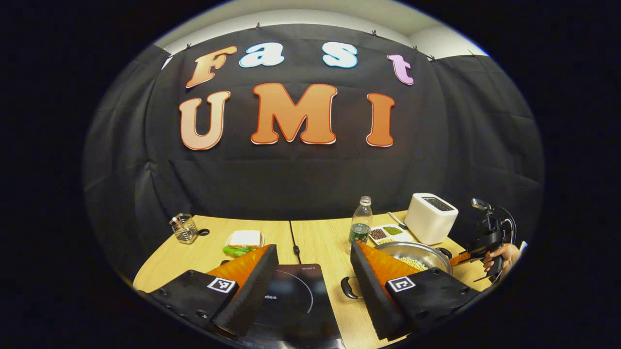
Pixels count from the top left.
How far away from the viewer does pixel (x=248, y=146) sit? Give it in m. 0.624 meters
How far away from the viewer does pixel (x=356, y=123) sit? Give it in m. 0.612 meters
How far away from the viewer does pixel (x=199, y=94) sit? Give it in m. 0.505 meters
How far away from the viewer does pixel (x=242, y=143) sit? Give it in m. 0.616 meters
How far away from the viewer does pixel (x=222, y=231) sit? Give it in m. 0.538 meters
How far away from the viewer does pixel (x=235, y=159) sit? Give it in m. 0.639 meters
